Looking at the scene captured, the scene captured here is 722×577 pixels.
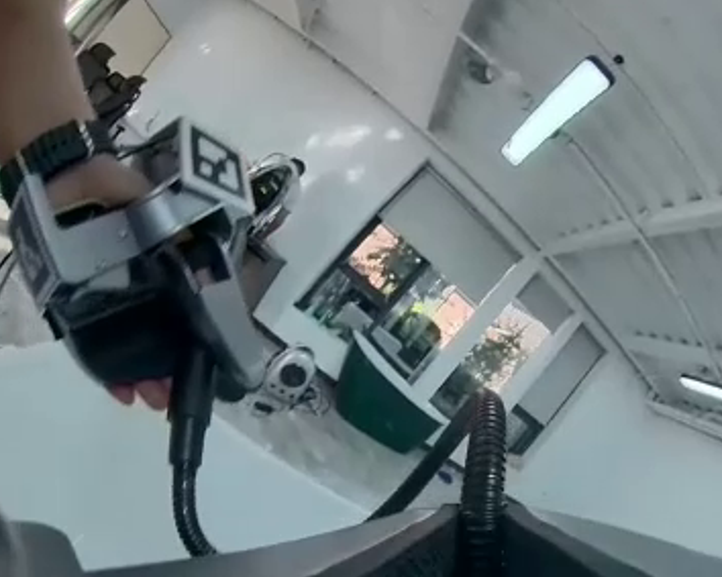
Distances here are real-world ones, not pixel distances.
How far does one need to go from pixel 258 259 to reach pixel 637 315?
4.041 metres

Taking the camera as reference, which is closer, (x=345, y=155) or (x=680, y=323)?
(x=680, y=323)

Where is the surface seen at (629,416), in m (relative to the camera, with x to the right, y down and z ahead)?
(3.762, 1.759, 3.013)

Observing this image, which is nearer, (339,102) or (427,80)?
(427,80)

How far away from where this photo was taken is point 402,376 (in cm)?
355.3

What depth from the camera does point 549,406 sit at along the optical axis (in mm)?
3305

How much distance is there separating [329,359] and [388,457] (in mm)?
1270

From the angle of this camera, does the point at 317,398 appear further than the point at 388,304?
No

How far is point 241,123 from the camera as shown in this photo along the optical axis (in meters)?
3.577

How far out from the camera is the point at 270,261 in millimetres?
3052

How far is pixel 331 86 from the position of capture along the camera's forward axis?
3.537 metres

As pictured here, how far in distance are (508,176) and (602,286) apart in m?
1.653

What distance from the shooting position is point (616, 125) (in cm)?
147.3

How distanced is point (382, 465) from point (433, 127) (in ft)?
11.200

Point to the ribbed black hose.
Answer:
[478,443]

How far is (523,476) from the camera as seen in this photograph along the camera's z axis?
3.160 m

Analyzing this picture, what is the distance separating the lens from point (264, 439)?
1.859 meters

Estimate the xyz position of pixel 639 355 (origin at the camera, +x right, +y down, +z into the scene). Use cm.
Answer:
(357.3, 74.3, 286.2)
